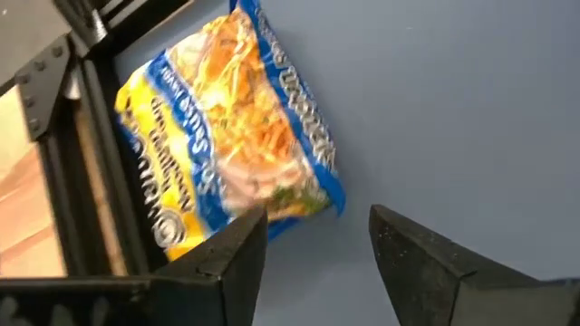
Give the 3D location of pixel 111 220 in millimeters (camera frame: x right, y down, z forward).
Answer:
(-113, 34, 182)

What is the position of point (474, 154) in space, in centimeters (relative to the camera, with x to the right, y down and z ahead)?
(8.5, -0.5, 13.7)

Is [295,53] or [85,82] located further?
[85,82]

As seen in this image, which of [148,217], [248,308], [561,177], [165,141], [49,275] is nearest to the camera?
[248,308]

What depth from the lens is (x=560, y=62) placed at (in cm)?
12.7

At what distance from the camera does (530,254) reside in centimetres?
12.7

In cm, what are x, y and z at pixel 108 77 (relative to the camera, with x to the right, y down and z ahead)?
(-13.0, -6.2, 20.5)

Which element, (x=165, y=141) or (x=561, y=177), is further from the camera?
(x=165, y=141)

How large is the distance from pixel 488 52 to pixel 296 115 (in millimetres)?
95

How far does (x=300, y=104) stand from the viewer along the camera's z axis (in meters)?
0.142

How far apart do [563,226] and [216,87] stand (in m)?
0.167

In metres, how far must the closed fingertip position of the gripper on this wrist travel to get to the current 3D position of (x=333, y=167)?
0.034

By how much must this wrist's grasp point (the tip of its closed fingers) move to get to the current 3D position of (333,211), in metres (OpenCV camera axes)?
(0.012, 0.006, 0.049)

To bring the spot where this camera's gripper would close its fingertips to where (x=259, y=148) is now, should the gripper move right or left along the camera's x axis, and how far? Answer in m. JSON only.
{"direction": "left", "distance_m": 0.025}

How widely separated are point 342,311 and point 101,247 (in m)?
0.161

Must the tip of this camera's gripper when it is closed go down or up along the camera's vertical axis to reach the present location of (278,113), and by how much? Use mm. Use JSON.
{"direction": "up", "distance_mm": 44}

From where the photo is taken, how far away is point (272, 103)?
5.47 inches

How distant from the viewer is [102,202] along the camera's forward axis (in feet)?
0.661

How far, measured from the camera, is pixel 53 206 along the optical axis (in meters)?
0.202

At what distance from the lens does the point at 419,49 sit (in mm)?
148

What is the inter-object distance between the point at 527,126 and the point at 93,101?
0.821 ft

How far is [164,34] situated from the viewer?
20.6cm

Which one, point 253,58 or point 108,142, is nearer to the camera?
point 253,58

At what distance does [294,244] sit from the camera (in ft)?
0.543

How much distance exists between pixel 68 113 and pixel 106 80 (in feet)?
0.134

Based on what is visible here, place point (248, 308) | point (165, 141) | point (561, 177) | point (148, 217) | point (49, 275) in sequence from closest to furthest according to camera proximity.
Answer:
point (248, 308)
point (561, 177)
point (165, 141)
point (148, 217)
point (49, 275)

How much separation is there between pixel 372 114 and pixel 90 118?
183mm
